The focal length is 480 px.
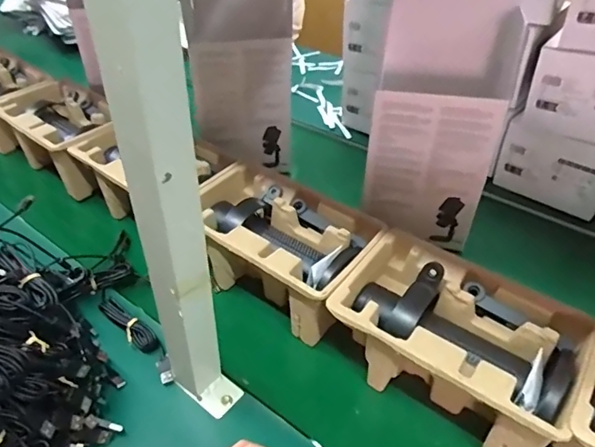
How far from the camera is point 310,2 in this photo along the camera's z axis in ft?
6.294

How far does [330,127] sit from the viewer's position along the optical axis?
935 mm

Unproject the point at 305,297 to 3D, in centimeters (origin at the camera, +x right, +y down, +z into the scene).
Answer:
(0.8, 7.7, 49.8)

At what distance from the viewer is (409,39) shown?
0.610 m

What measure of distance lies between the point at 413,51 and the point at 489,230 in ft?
1.087

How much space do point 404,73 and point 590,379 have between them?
1.352ft

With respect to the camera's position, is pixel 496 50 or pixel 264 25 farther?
pixel 264 25

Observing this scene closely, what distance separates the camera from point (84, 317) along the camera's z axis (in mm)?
552

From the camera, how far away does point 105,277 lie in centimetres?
60.6

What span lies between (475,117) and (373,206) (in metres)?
0.175

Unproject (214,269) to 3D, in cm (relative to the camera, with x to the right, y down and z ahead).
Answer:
(-10.4, 5.7, 59.2)

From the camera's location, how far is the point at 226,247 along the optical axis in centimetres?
53.2

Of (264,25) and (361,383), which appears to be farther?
(264,25)

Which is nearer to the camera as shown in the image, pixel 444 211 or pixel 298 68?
pixel 444 211

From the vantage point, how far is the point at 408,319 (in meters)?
0.485

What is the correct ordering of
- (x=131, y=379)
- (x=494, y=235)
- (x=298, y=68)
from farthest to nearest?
1. (x=298, y=68)
2. (x=494, y=235)
3. (x=131, y=379)

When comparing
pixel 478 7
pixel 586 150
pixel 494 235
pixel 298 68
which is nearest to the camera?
pixel 478 7

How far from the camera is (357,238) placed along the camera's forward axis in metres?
0.582

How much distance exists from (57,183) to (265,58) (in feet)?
1.420

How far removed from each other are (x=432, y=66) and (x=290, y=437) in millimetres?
483

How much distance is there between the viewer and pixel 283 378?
573mm

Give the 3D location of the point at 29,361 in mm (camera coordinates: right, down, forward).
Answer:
(-229, 118, 399)

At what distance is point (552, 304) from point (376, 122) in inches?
10.85
